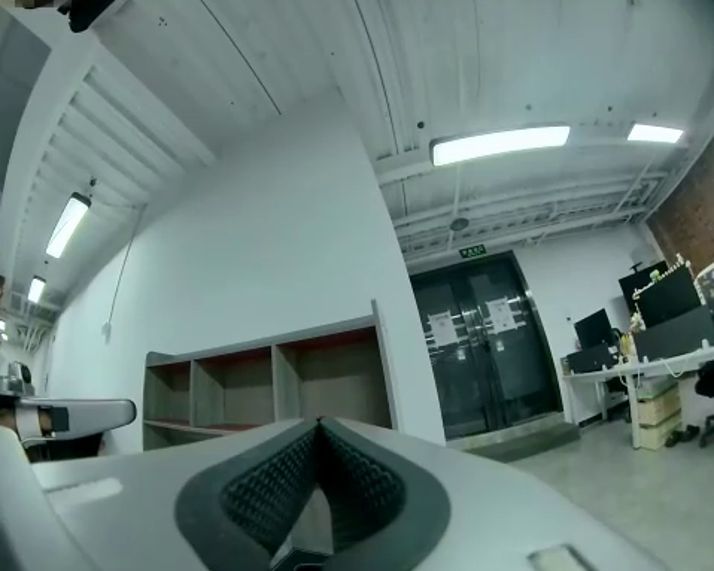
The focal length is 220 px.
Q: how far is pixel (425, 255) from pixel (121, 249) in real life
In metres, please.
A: Just about 3.410 metres.
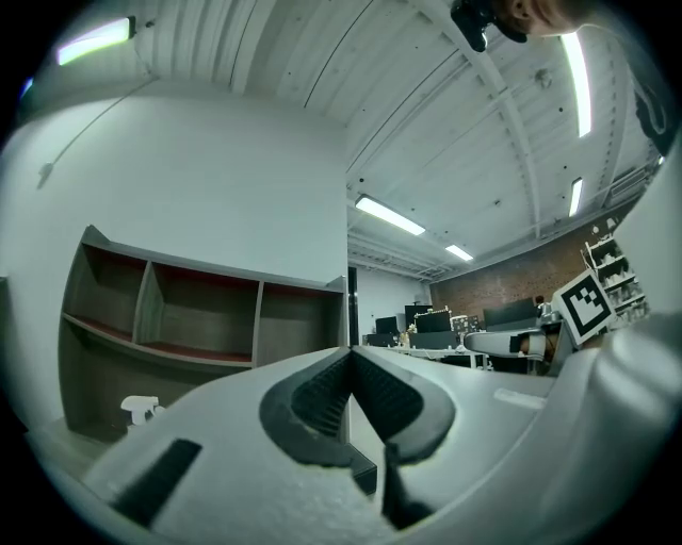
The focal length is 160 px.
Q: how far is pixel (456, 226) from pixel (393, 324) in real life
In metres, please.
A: Just about 2.197 metres.
